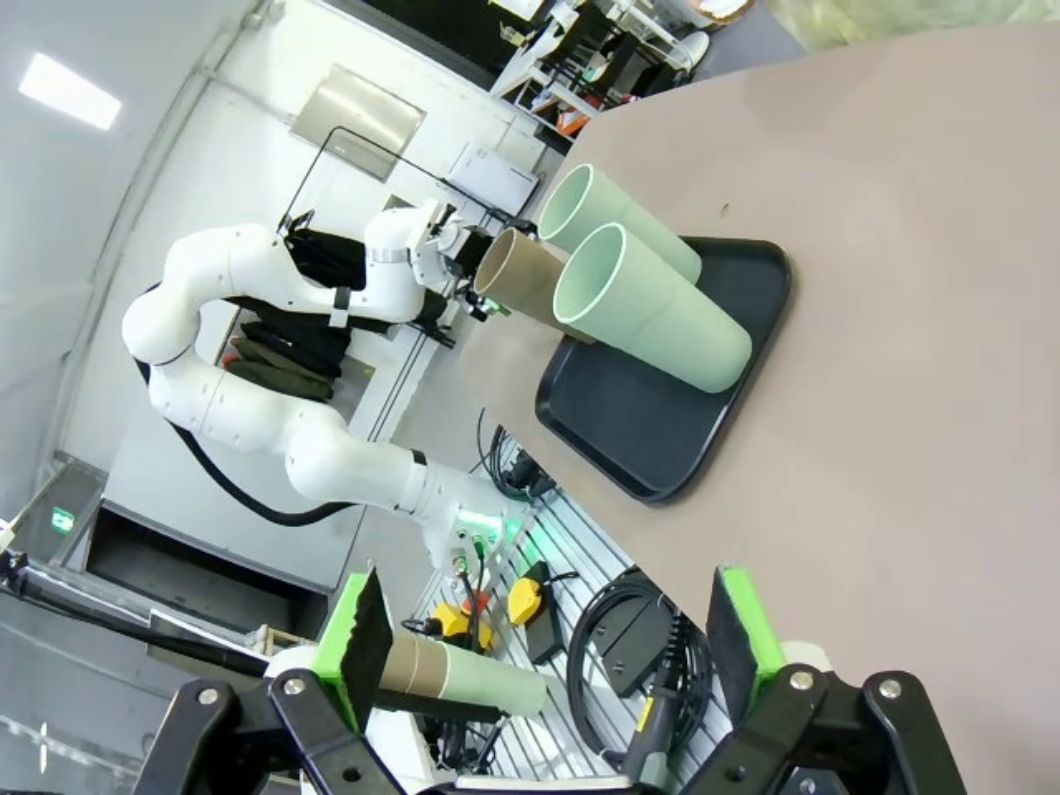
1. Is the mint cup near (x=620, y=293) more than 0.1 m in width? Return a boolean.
false
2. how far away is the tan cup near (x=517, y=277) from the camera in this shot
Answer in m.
0.630 m
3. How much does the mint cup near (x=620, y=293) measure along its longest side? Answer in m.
0.170 m
